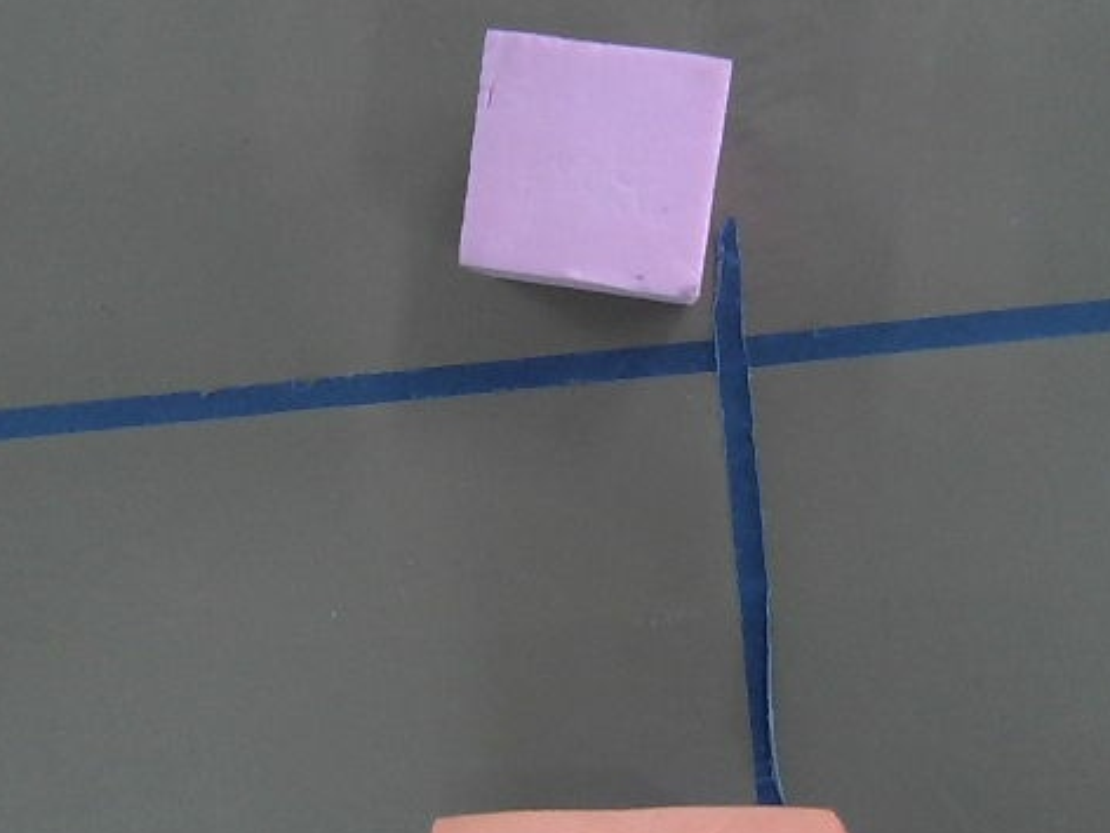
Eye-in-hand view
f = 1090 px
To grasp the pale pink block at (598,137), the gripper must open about 6.0 cm.
